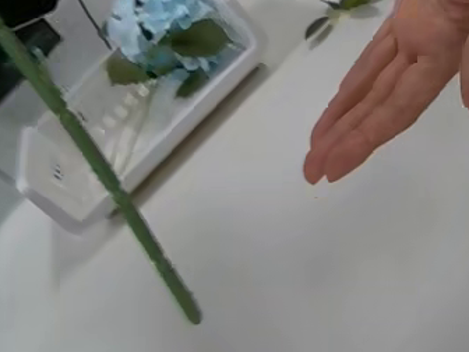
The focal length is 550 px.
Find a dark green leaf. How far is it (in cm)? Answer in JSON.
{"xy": [117, 69], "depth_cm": 89.0}
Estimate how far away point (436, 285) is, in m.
0.354
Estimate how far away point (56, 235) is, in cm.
82.4
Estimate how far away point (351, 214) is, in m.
0.450
